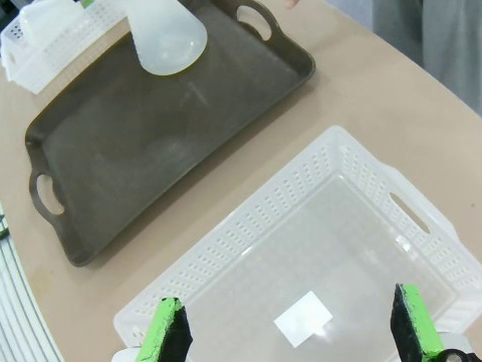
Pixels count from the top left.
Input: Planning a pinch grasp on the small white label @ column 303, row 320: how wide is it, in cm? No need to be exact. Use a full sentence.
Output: The true width of the small white label @ column 303, row 320 is 5cm.
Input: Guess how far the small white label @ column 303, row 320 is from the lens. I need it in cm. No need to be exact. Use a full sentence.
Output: From the viewpoint of this photo, the small white label @ column 303, row 320 is 36cm away.
